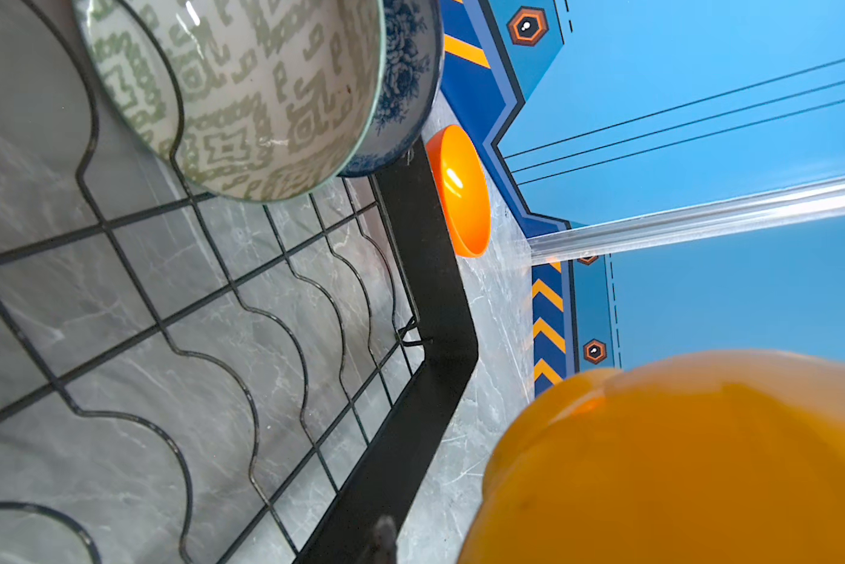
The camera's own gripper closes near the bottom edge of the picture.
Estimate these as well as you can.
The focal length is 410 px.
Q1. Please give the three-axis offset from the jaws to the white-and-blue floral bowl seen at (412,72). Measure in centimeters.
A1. Left: 2.5 cm, then up: 9.9 cm, then forward: 19.7 cm

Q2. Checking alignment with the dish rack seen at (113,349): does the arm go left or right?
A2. Left

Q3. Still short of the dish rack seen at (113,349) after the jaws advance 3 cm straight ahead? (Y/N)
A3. Y

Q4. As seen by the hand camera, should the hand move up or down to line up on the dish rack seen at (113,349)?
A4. Up

